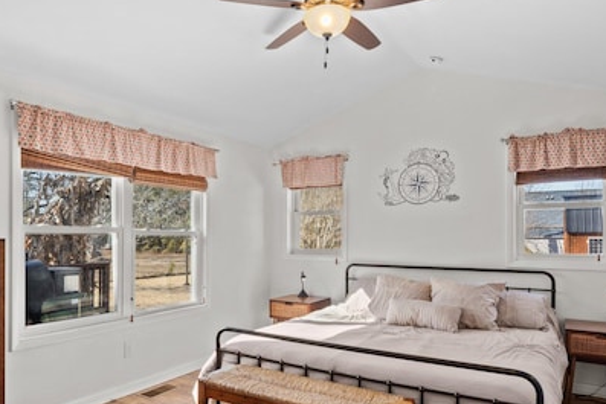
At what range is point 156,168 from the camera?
4.06 metres

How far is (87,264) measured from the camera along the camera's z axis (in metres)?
3.65

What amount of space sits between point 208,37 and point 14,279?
213 cm

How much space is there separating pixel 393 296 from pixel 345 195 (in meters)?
1.35

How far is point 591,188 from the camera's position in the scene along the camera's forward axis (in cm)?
401

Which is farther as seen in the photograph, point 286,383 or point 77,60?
point 77,60

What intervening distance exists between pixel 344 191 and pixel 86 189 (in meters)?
2.59

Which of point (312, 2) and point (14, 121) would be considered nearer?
point (312, 2)

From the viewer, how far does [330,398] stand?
2.36 metres

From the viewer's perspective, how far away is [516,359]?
273cm

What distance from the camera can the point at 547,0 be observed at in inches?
108

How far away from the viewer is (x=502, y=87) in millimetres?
4344

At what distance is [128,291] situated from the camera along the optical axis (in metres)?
3.91

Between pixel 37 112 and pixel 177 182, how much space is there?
4.59 feet

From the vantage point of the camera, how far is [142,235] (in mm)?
4095

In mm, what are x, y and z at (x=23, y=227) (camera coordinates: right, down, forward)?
(-1974, 187, 3193)

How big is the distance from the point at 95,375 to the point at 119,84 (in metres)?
2.30

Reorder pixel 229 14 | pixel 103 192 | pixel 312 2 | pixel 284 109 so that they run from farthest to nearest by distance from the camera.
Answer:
1. pixel 284 109
2. pixel 103 192
3. pixel 229 14
4. pixel 312 2

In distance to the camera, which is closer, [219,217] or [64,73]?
[64,73]

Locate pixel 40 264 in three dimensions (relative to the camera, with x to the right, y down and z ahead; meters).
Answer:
(-1.94, 0.46, 3.32)

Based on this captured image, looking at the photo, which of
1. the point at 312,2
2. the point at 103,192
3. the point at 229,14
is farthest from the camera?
the point at 103,192

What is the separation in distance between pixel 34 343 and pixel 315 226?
3.05 meters

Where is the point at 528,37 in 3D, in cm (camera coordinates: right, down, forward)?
(153, -111, 330)
